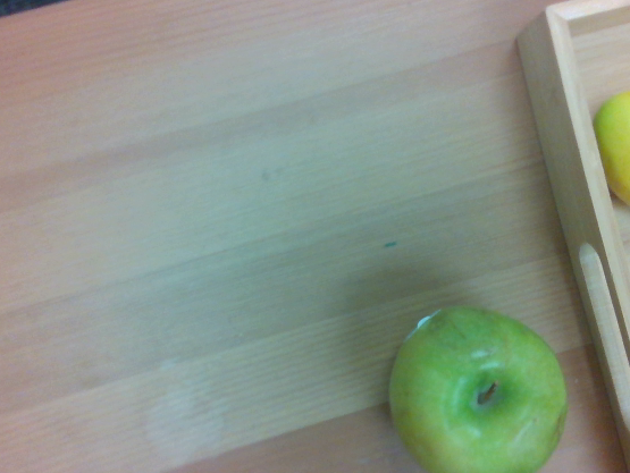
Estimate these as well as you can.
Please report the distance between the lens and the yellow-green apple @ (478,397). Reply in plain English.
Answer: I'd estimate 9.6 inches.
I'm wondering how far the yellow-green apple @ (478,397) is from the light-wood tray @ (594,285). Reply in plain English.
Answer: It's about 3.1 inches.
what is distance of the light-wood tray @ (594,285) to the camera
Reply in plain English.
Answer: Roughly 11.2 inches from the viewpoint.
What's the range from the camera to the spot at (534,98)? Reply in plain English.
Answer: I'd estimate 11.7 inches.
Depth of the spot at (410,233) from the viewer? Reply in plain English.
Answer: It's 11.7 inches away.
